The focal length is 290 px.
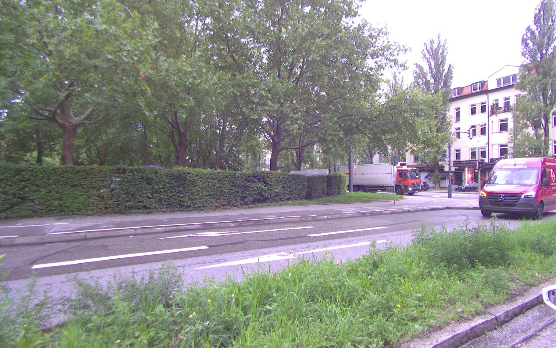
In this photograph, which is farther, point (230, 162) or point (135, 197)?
point (230, 162)

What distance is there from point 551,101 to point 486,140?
1284cm

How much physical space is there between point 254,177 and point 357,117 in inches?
291

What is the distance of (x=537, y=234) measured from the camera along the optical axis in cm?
519

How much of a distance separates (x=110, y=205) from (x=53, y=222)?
2399mm

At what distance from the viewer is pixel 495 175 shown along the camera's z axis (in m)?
13.9

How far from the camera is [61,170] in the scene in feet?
33.8

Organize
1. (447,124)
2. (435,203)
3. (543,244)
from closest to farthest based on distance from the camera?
(543,244) → (435,203) → (447,124)

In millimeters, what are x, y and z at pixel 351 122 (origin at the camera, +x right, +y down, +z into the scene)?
(4292, -3095, 17189)

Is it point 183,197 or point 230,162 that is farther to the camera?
point 230,162

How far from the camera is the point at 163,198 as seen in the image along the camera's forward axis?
12.2 meters

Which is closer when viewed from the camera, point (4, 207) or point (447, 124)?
point (4, 207)

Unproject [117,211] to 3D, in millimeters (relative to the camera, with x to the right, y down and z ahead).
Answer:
(-6404, 1327, 11195)

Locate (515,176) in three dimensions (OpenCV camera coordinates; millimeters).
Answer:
(11079, 0, 13448)

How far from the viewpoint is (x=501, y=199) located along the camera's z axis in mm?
11910

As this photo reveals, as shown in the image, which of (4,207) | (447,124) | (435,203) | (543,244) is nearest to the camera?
(543,244)

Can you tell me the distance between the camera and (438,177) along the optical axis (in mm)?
62433

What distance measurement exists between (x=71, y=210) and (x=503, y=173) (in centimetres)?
1875

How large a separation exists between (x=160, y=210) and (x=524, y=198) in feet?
48.7

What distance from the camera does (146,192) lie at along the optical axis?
488 inches

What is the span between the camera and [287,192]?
16909mm

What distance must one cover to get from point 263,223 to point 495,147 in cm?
5789

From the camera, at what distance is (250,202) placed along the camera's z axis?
48.1 ft
